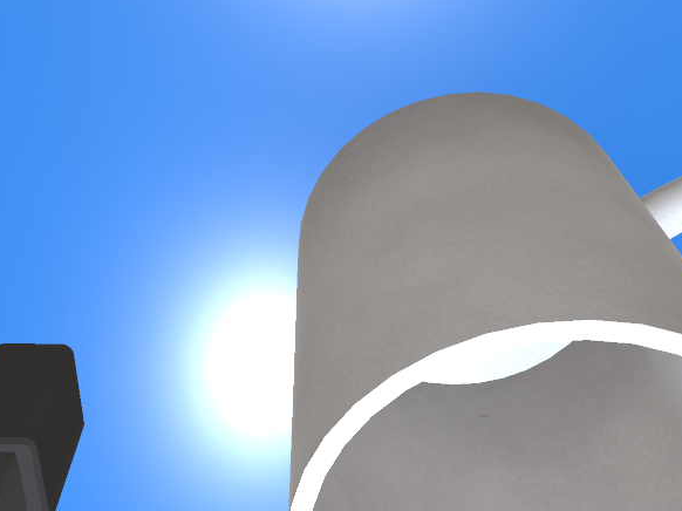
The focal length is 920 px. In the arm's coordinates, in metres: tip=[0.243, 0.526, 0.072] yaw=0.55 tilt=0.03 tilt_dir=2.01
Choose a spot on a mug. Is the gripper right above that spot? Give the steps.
Mug: pixel (502, 267)
Spot straight below the gripper: (362, 118)
Gap right in the picture ≈ 0.016 m
Gap up in the picture ≈ 0.005 m, ignoring height (the point only appears below the landing spot because of the viewpoint)
Picture right, in the arm's axes = (cos(yaw), sin(yaw)) = (cos(0.55), sin(0.55)) = (0.853, 0.523)
Picture up, in the arm's axes = (-sin(yaw), cos(yaw)) = (-0.523, 0.853)
Move = gap right · picture right + gap up · picture up = 0.016 · (0.853, 0.523) + 0.005 · (-0.523, 0.853) = (0.011, 0.013) m
New position = tip + move = (0.243, 0.526) + (0.011, 0.013) = (0.254, 0.539) m
Length of the move = √(0.011² + 0.013²) = 0.017 m
Lined up (within 0.02 m)? 0.017 < 0.02, so yes
